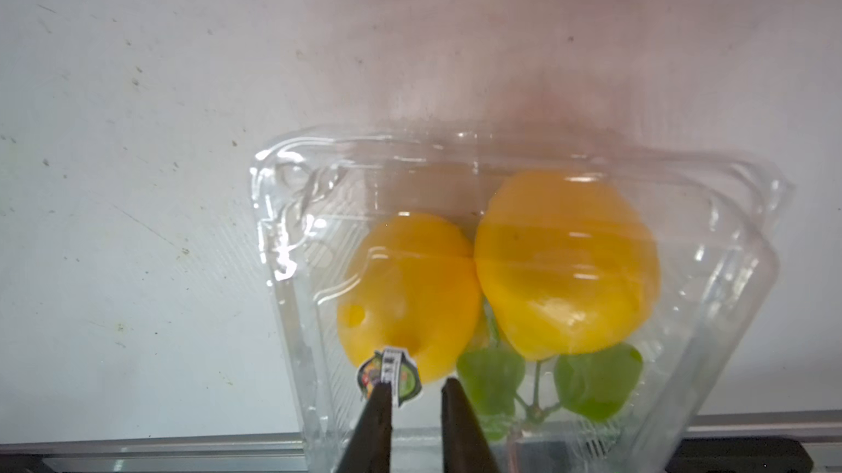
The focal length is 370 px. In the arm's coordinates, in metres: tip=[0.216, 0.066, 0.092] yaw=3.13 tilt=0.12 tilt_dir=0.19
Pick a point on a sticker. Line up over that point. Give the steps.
Sticker: at (392, 366)
Where the gripper would land: (436, 291)
Offset right in the image ≈ -0.013 m
Offset up in the image ≈ -0.015 m
Image right, in the arm's axes = (cos(yaw), sin(yaw)) = (cos(3.13), sin(3.13)) = (-1.000, 0.012)
Image up, in the arm's axes = (-sin(yaw), cos(yaw)) = (-0.012, -1.000)
Move = offset right · image right + offset up · image up = -0.013 · (-1.000, 0.012) + (-0.015) · (-0.012, -1.000) = (0.013, 0.015) m
Goal = tip + move = (0.216, 0.066) + (0.013, 0.015) = (0.229, 0.081) m
Length of the move = √(0.013² + 0.015²) = 0.01985 m
Already lined up (within 0.02 m)? 0.01985 < 0.02, so yes
